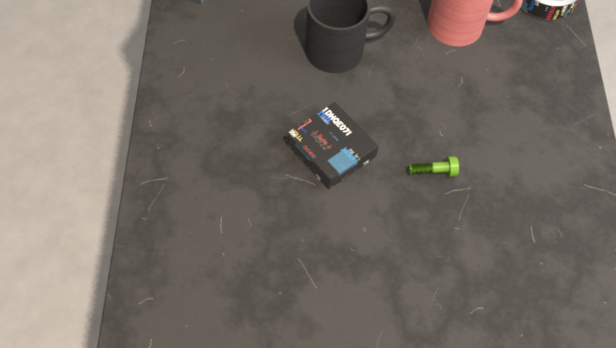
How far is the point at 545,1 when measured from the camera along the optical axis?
0.967m

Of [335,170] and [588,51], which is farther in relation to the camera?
[588,51]

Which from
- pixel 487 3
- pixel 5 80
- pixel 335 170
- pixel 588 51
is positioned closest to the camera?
pixel 335 170

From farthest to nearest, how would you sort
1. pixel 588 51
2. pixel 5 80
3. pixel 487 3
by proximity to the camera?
pixel 5 80, pixel 588 51, pixel 487 3

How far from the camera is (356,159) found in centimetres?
84.8

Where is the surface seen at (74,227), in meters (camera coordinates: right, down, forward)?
(-0.525, 0.120, 1.713)

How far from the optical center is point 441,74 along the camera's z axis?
94.4cm

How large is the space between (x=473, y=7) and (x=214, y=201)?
383 mm

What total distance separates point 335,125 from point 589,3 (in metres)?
1.515

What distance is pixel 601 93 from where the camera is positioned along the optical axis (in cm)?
93.8

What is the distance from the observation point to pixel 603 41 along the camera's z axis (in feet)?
6.720

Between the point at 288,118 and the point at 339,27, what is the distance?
15.2 centimetres

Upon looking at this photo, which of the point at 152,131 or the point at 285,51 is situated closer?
the point at 152,131

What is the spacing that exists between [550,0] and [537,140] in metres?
0.196

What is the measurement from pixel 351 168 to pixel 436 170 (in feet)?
0.315

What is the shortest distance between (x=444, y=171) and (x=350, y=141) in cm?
11.1

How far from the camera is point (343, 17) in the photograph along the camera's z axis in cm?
95.0

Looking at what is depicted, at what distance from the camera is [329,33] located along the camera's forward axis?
2.874 ft

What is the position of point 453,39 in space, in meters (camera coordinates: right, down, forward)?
(0.183, -0.169, 0.957)

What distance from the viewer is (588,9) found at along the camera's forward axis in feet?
6.906

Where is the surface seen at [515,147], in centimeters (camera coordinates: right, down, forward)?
(24.3, -3.1, 89.4)

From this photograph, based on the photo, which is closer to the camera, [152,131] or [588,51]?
[152,131]

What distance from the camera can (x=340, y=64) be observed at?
92.4cm
